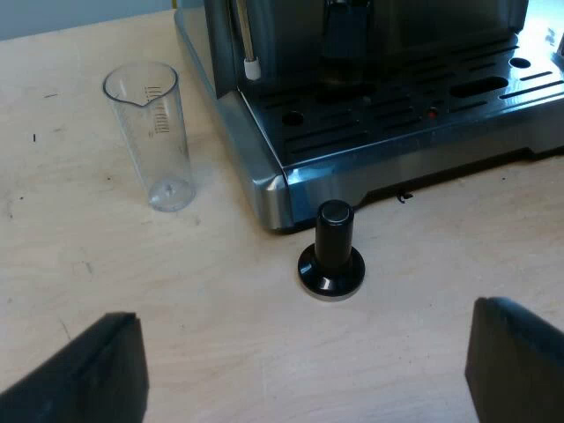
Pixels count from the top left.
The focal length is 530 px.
Input: camera to the spot at (148, 113) distance pls
A rough figure will do. Answer in a sentence.
Output: Looking through the camera, the spot at (148, 113) is about 36 centimetres away.
Input: How far from the camera would you say the black knob located at (332, 254) is? A rough figure will do. Answer in a sentence.
Output: Seen from the camera, the black knob located at (332, 254) lies at a depth of 37 centimetres.
Input: Estimate the distance that separates the spot at (397, 151) and the black knob located at (332, 254). A rough figure will do. Answer in a sentence.
Output: The vector from the spot at (397, 151) to the black knob located at (332, 254) has a length of 10 centimetres.
Input: Compute the depth of the spot at (397, 151) in camera coordinates. A rough figure will do. Answer in a sentence.
Output: From the lens, the spot at (397, 151) is about 41 centimetres away.
